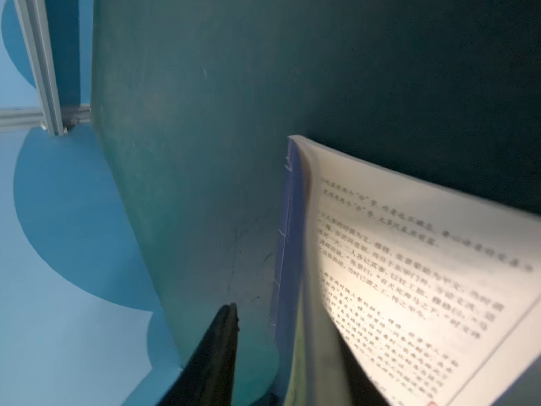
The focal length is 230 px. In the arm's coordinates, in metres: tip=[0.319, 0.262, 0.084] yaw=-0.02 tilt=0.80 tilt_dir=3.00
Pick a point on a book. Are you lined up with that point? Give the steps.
Book: at (448, 282)
Going straight down, the gripper lands at: (346, 253)
Error right in the picture ~ 0.048 m
Error up in the picture ~ 0.008 m (measured parallel to the ground, though from here the point appears below the landing spot)
Picture right, in the arm's axes = (cos(yaw), sin(yaw)) = (cos(-0.02), sin(-0.02)) = (1.000, -0.020)
Picture up, in the arm's axes = (-sin(yaw), cos(yaw)) = (0.020, 1.000)
Move = error right * picture right + error up * picture up = 0.048 * (1.000, -0.020) + 0.008 * (0.020, 1.000) = (0.048, 0.007) m
New position = tip + move = (0.319, 0.262) + (0.048, 0.007) = (0.367, 0.269) m
Distance to move = sqrt(0.048**2 + 0.007**2) = 0.049 m
Lined up (within 0.02 m)? 0.049 >= 0.02, so no
